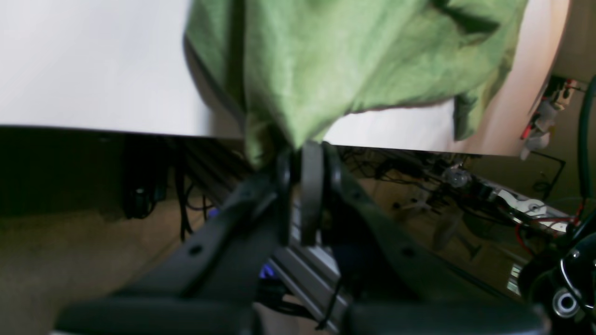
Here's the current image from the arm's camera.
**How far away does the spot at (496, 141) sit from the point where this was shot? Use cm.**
I'd estimate 79.9 centimetres.

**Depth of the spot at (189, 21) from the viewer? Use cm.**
Looks like 11.2 centimetres.

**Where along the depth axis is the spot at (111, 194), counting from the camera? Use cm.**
Maybe 77.0 centimetres.

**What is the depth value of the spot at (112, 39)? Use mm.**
I'd say 98 millimetres.

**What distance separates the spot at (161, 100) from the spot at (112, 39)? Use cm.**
Somewhere around 2.9 centimetres.

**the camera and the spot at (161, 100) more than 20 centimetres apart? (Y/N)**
N

